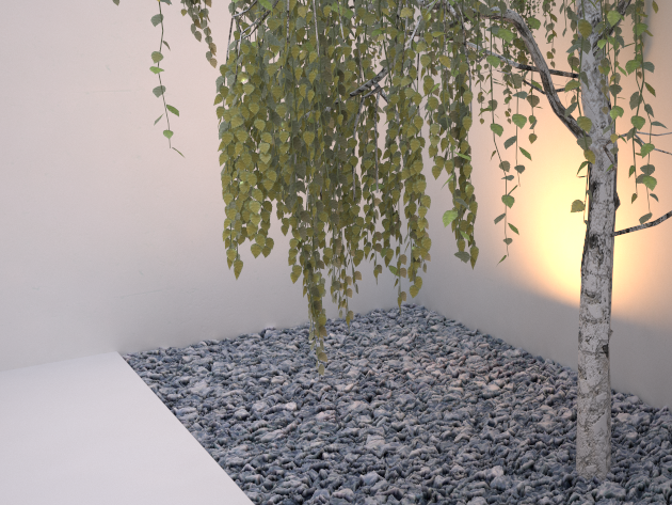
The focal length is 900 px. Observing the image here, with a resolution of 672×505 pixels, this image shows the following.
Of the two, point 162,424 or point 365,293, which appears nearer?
point 162,424

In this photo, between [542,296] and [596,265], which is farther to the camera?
[542,296]

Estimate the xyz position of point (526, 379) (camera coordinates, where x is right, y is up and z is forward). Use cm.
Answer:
(75, -51, 365)

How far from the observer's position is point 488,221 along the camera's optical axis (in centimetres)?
421

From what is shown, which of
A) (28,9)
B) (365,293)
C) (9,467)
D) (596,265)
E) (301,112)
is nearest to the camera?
(301,112)

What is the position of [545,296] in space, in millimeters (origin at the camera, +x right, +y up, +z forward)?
(868, -173, 3825)

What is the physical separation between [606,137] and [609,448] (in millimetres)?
959

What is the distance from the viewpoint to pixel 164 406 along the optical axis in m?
3.71

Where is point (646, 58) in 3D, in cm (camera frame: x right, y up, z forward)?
(103, 69, 305)

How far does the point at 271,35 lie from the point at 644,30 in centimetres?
71

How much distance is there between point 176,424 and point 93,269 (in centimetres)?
119

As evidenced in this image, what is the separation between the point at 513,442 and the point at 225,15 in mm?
2483

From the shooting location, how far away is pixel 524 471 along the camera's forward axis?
279cm

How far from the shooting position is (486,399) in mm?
3438

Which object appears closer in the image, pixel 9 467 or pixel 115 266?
pixel 9 467

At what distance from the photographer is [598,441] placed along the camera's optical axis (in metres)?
2.63

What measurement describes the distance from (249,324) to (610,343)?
6.46 feet

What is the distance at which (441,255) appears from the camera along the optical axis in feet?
15.4

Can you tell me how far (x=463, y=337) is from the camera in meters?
4.31

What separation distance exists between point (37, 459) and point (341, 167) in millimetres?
1821

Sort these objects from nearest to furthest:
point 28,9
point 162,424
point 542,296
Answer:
point 162,424 → point 542,296 → point 28,9

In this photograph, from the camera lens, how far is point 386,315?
4.90m

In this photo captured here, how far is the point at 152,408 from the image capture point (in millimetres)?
3697
